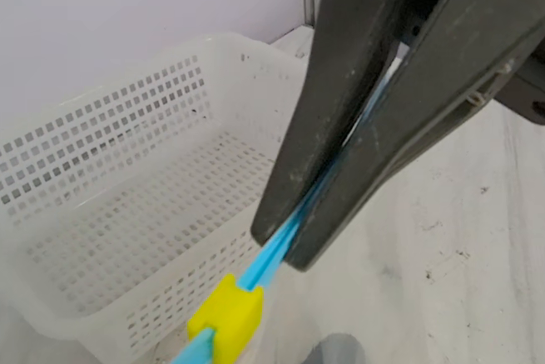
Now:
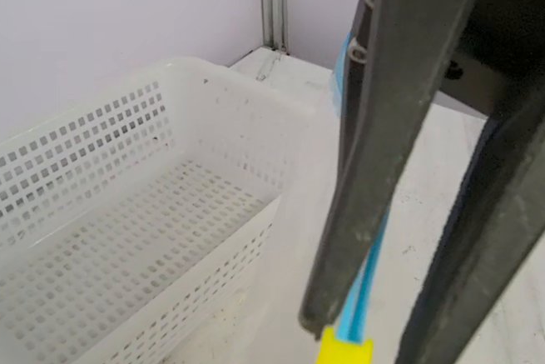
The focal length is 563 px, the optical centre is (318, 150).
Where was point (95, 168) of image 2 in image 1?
[136, 137]
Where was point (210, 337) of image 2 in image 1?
hidden
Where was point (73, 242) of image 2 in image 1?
[114, 205]
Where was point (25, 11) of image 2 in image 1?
out of view
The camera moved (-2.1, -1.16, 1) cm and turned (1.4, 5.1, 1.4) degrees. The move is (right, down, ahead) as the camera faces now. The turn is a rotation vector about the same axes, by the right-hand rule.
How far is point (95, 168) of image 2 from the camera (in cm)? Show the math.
Match in image 1: (136, 137)
Lens distortion: small
Without the rotation = (136, 137) rotated by (-1.4, -5.1, -1.4) degrees = (79, 156)
Shift in x = 79 - 95 = -16 px
Pixels from centre = 79 - 318 = -239 px
Depth = (focal length · move right - pixels from centre · move ahead) / shift = (563 · (-2.1) - (-239) · 1) / (-16) = (-1182.3 - (-239)) / (-16) = -943.3 / (-16) = 59.0 cm
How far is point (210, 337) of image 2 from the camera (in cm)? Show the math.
Match in image 1: hidden, so can't triangulate
Estimated depth ≈ 48.5 cm
